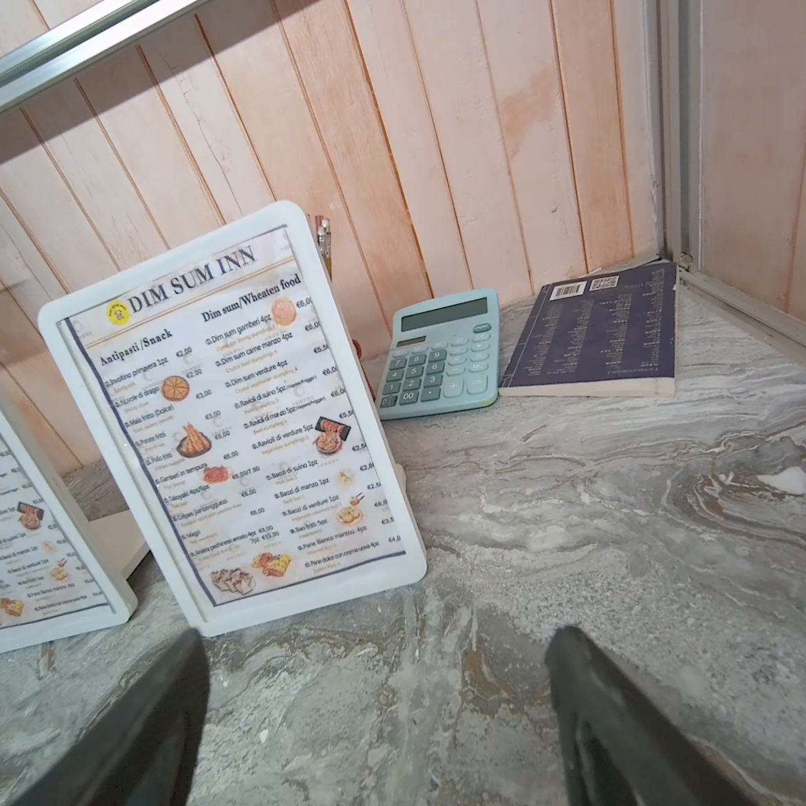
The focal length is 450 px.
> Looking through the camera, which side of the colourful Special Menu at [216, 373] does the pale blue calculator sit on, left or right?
right
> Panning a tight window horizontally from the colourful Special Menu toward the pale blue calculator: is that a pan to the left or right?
right
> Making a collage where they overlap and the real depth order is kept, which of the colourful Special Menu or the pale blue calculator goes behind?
the pale blue calculator
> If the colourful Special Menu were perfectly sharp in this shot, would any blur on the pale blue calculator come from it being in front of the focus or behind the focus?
behind the focus
